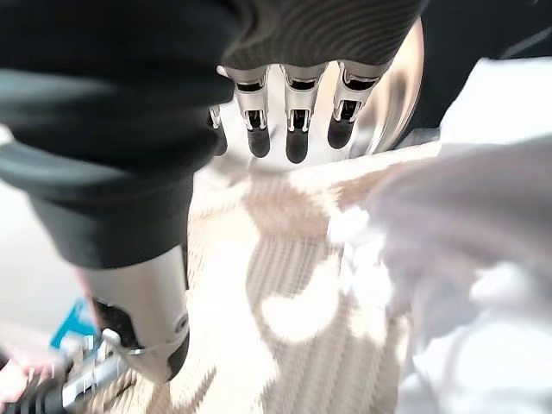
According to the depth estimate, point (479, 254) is 0.130 metres from the camera.
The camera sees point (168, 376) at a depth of 0.100 metres.
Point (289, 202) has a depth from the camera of 0.260 metres.
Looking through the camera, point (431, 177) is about 0.156 metres away.
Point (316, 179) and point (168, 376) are 0.173 metres apart.
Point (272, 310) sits 0.268 metres from the camera.
